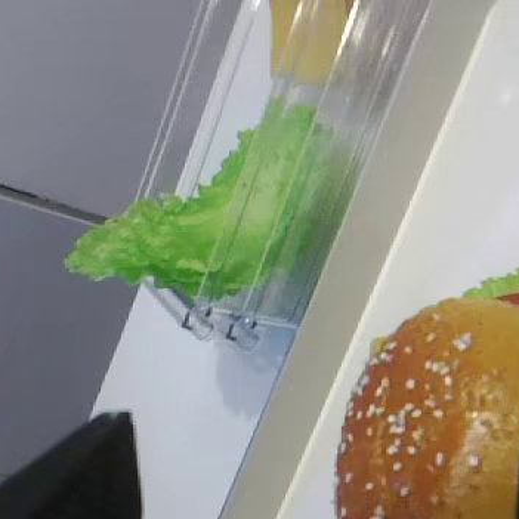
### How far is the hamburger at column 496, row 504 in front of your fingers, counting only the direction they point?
2.5 centimetres

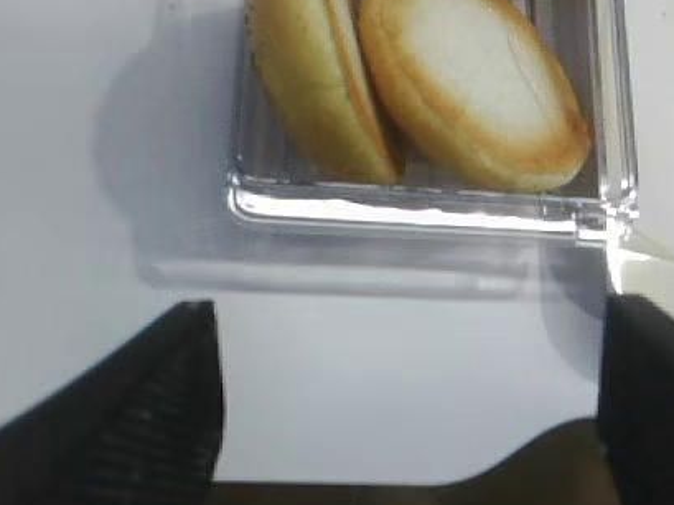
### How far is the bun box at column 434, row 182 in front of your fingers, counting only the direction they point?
14.2 centimetres

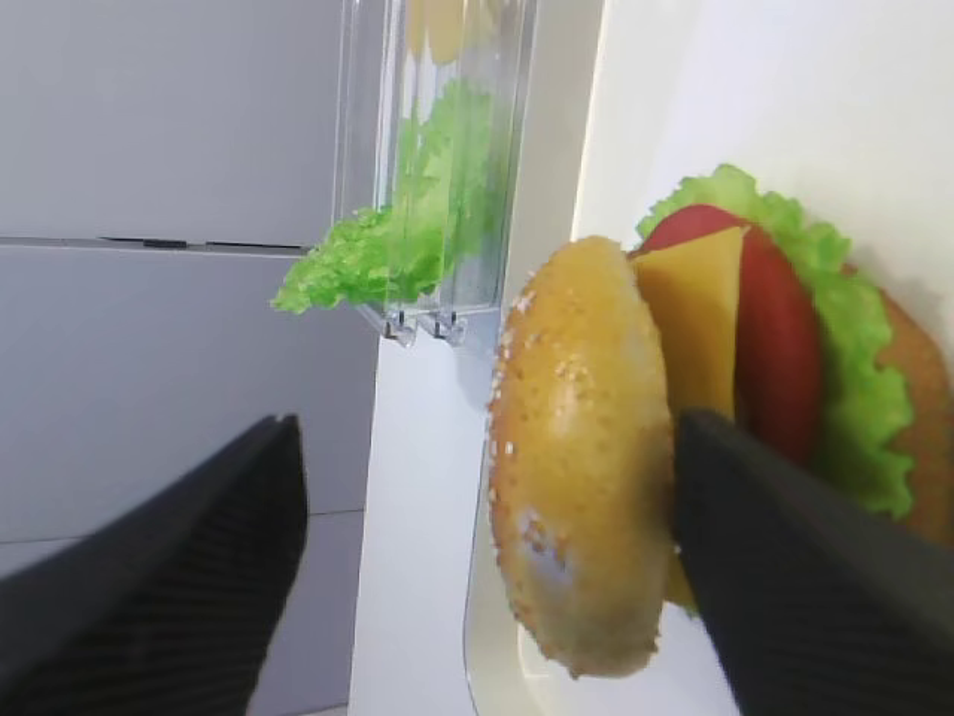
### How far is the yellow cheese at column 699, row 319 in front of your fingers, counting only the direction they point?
4.9 centimetres

